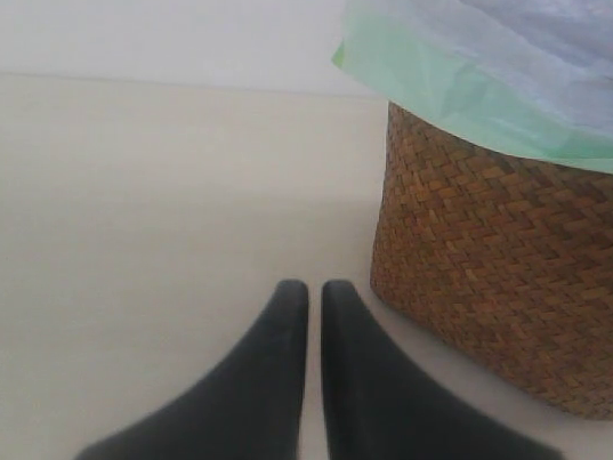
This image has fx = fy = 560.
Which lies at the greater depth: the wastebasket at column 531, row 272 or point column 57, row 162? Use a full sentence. Between point column 57, row 162 and the wastebasket at column 531, row 272, the one that lies farther from the camera is point column 57, row 162.
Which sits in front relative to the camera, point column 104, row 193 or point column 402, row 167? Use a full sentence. Looking at point column 104, row 193 and point column 402, row 167, what sits nearer the lens is point column 402, row 167.
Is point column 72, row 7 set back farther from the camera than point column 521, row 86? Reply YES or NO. YES
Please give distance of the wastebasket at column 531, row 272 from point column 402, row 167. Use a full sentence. Going straight from the wastebasket at column 531, row 272 to point column 402, row 167 covers 86 millimetres.
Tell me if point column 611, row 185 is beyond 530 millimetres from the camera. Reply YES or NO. NO
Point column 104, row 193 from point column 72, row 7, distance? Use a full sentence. Point column 72, row 7 lies at a distance from point column 104, row 193 of about 268 millimetres.
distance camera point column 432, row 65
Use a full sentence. The camera sees point column 432, row 65 at a depth of 235 millimetres.
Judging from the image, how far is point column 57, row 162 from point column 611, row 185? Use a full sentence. Going straight from point column 57, row 162 to point column 611, row 185 covers 456 millimetres.
